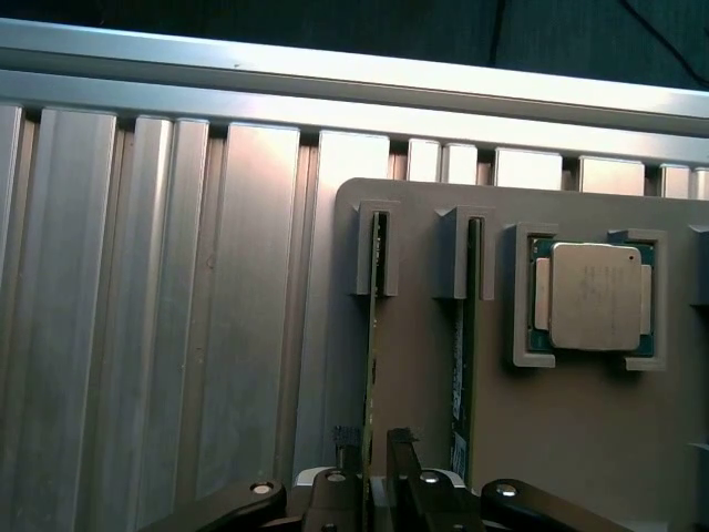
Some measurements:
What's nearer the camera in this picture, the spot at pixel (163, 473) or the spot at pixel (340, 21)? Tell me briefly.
Closer: the spot at pixel (163, 473)
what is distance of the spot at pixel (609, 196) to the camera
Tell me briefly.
Roughly 0.193 m from the viewpoint.
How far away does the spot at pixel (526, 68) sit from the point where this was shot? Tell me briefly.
It's roughly 1.092 m from the lens.
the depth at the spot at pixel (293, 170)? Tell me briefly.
0.192 m from the camera.
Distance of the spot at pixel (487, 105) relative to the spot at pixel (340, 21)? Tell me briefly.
About 1.011 m.
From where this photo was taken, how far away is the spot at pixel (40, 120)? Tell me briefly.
I'd estimate 0.188 m.
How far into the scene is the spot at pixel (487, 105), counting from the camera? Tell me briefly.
Depth: 0.200 m.
